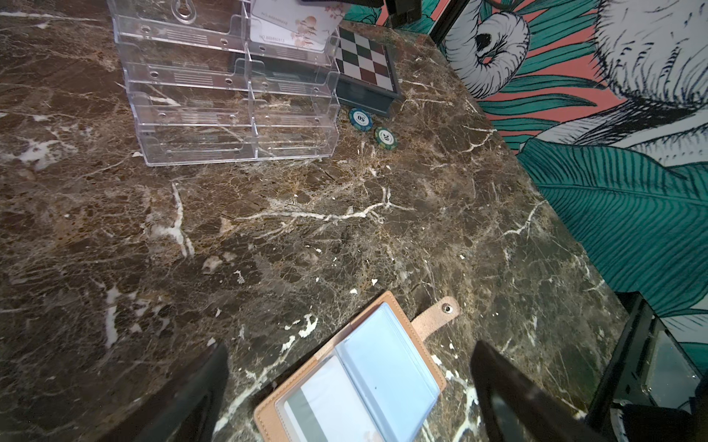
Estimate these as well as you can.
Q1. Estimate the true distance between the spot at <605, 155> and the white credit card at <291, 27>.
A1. 62 centimetres

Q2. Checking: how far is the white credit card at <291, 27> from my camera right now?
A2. 26 centimetres

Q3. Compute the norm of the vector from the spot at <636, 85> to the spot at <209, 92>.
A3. 69 centimetres

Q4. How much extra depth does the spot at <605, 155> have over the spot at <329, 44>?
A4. 20 centimetres

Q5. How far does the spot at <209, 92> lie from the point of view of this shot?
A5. 26 centimetres

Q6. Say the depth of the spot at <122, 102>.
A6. 25 centimetres

